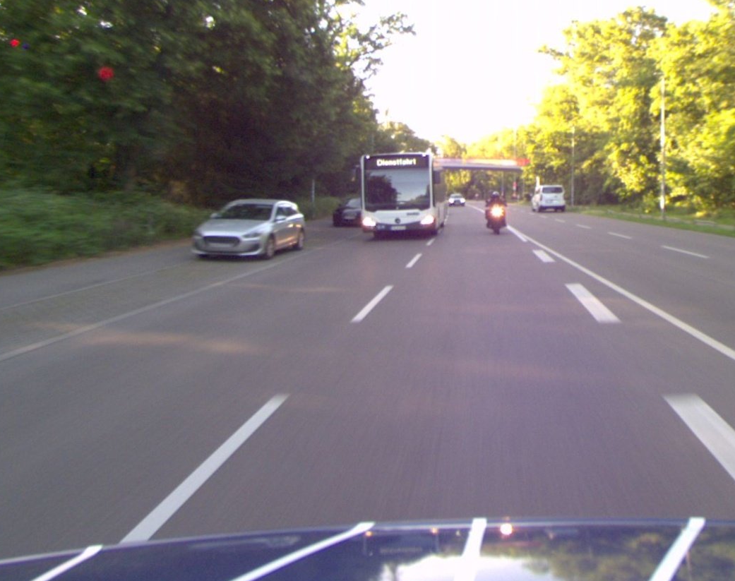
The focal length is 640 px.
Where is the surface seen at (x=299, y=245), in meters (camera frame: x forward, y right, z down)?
(18.93, -1.76, -1.37)

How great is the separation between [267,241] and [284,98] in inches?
368

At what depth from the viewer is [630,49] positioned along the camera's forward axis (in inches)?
2042

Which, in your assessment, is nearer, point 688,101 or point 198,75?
point 198,75

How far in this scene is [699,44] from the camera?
119 ft

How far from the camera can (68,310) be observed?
425 inches

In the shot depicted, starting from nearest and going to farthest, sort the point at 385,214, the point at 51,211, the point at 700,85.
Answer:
the point at 51,211 → the point at 385,214 → the point at 700,85

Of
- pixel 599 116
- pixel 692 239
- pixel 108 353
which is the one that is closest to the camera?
pixel 108 353

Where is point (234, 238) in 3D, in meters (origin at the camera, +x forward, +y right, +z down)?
(15.83, -2.96, -1.30)

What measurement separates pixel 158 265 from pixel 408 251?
250 inches

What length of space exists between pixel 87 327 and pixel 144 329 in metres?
0.84

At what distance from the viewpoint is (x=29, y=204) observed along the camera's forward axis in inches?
659

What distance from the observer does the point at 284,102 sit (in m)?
23.8

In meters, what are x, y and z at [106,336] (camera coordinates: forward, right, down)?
(8.98, -3.16, 0.49)

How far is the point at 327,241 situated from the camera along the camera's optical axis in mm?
23597

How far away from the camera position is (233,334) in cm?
852

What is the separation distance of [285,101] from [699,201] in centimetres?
2920

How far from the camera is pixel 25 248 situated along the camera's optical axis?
49.7ft

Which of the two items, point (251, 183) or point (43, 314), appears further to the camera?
point (251, 183)

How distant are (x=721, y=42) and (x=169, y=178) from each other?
33.4 m

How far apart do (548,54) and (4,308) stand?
235 feet

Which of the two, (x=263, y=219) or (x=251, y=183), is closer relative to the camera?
(x=263, y=219)

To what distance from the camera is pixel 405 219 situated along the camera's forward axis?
21.7 meters
